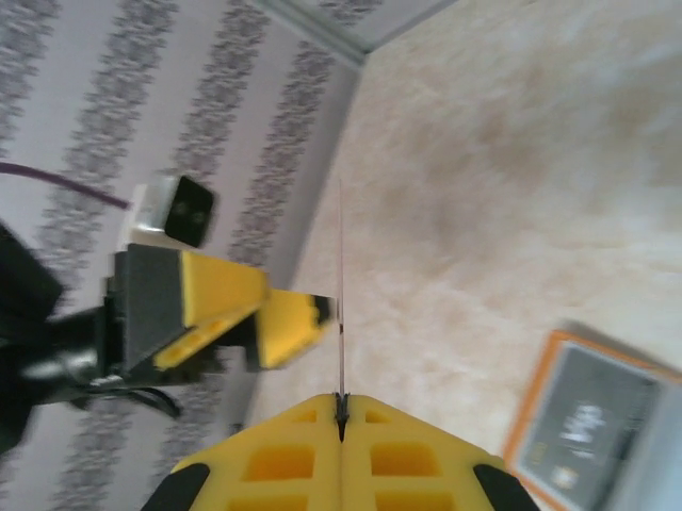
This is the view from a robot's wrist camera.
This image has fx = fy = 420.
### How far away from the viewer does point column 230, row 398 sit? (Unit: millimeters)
751 mm

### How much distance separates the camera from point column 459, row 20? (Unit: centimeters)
51.8 cm

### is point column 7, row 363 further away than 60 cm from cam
nope

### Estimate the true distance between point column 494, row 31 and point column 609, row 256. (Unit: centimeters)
30.1 cm

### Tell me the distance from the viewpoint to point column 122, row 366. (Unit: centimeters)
19.3 cm

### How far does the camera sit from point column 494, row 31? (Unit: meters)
0.453 m

